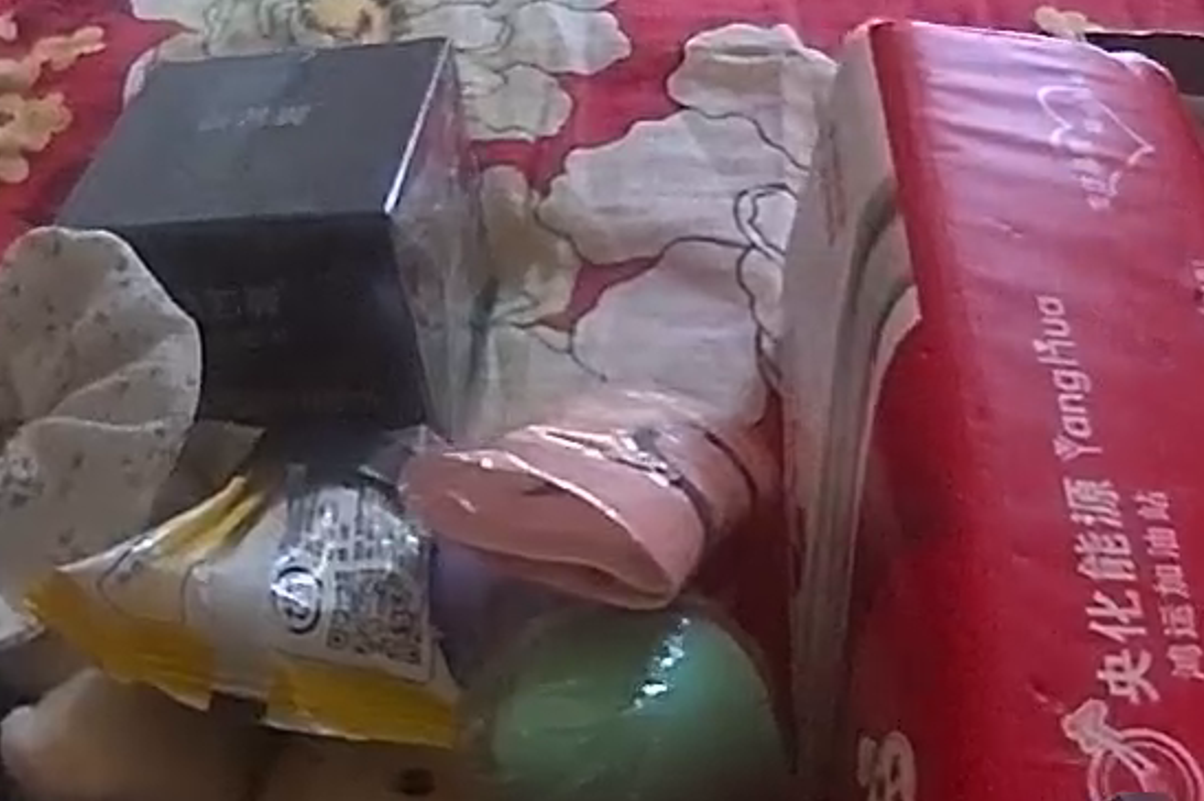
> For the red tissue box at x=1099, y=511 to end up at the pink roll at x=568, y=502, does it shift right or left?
Left.
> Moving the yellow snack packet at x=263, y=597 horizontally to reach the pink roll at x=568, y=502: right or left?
Right.
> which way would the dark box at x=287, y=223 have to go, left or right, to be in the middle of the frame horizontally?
Right.
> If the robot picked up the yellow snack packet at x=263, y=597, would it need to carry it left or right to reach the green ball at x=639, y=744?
Right.
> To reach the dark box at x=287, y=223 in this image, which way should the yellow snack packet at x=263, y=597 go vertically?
Up.
